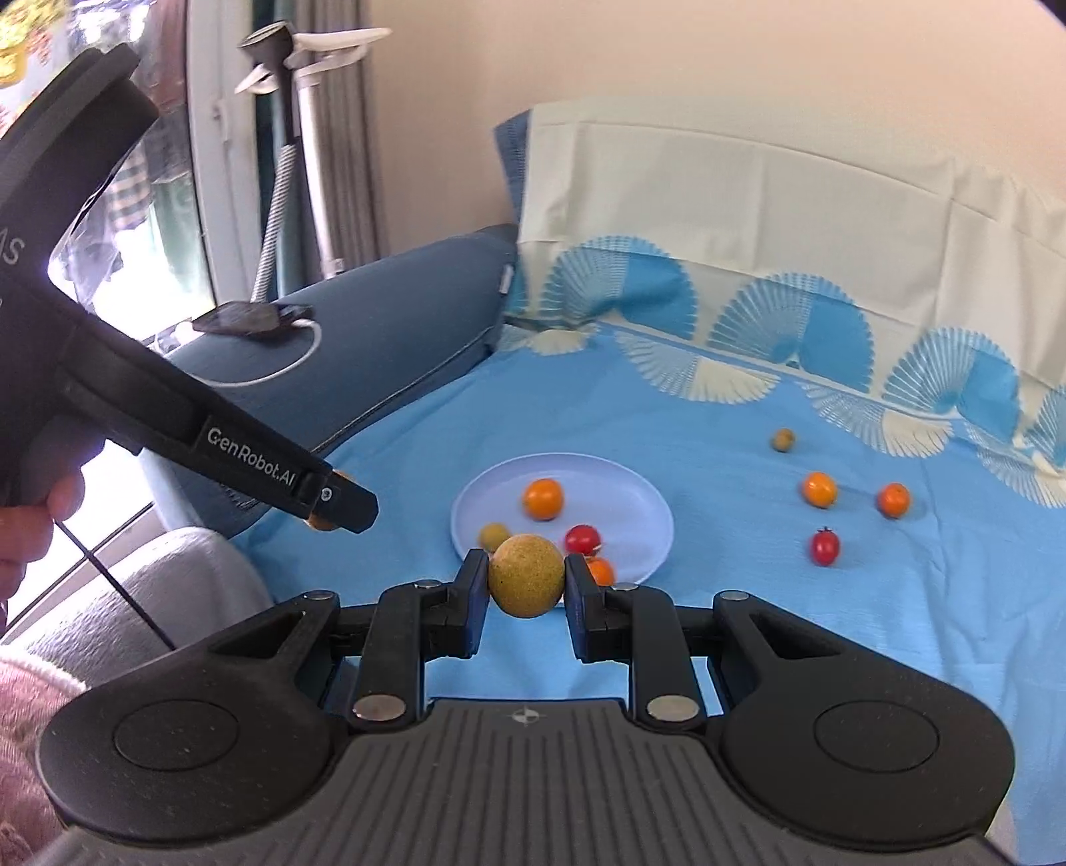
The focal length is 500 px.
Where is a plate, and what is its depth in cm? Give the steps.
Position in the image: (605, 494)
Opposite edges: (457, 496), (673, 529)
Apparent span = √((673 - 457)² + (529 - 496)²) = 219 px
Real span ≈ 20.1 cm
Distance = focal length · real span / apparent span = 500 · 20.1 / 219 = 45.9 cm
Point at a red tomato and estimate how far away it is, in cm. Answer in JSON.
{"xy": [823, 545], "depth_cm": 40.3}
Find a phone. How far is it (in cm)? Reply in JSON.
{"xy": [238, 317], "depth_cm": 48.7}
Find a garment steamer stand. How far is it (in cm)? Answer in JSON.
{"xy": [342, 52], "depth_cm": 64.2}
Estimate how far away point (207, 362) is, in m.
0.422
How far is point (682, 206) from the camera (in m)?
0.683
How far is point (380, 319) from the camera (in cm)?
58.7
